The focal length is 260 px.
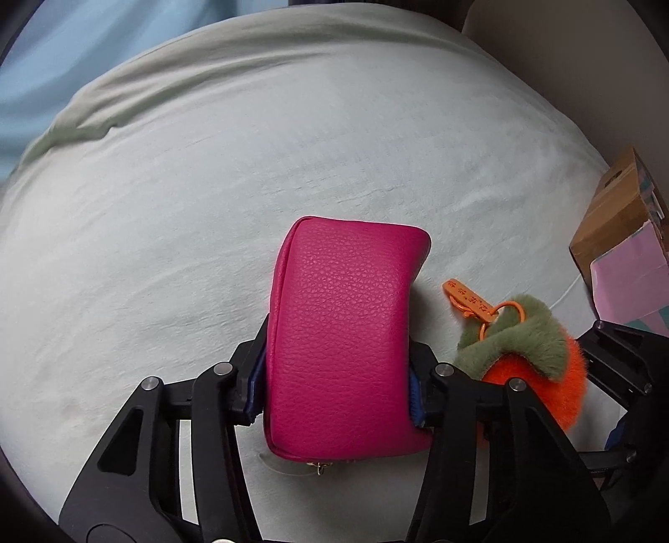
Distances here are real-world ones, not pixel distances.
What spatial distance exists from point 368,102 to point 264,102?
0.321 feet

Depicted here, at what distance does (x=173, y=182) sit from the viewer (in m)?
0.153

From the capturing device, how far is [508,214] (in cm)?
17.3

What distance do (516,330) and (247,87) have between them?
29.1 cm

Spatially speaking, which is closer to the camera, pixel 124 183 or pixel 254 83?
pixel 124 183

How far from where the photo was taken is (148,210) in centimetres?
14.2

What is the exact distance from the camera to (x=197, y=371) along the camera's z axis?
108 millimetres

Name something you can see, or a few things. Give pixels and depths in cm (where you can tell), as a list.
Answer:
- pink pouch (343, 338): 8.2 cm
- cardboard box (618, 217)
- bed (208, 208): 14.7 cm

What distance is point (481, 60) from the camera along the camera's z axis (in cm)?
34.7

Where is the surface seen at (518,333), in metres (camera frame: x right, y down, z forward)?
(0.078, 0.032, 0.086)

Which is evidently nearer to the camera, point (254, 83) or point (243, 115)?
point (243, 115)

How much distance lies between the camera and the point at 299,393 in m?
0.075

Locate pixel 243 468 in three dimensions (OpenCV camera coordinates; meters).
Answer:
(-0.046, 0.105, 0.090)

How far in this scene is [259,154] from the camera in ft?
0.557

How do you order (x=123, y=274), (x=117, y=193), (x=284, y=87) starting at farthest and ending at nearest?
(x=284, y=87) > (x=117, y=193) > (x=123, y=274)

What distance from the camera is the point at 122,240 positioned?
13.1 centimetres

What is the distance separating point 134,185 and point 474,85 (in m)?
0.433
